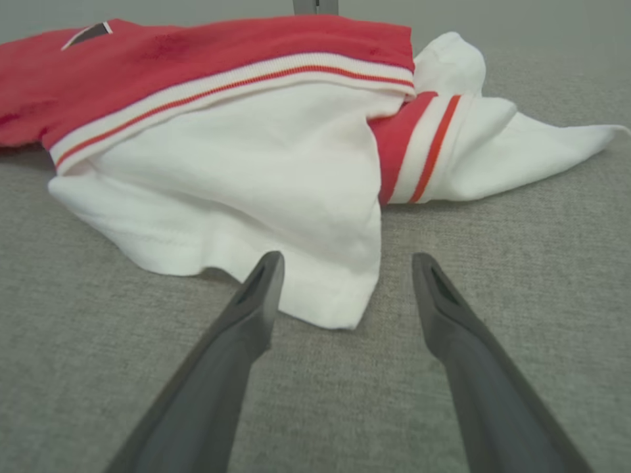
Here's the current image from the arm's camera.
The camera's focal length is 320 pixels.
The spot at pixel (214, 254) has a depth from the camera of 12 centimetres.
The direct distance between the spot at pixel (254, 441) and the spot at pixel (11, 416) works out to 8 centimetres.
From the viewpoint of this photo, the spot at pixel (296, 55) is 14 centimetres away.
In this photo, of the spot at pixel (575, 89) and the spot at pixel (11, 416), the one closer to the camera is the spot at pixel (11, 416).
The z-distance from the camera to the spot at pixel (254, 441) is 9 centimetres.
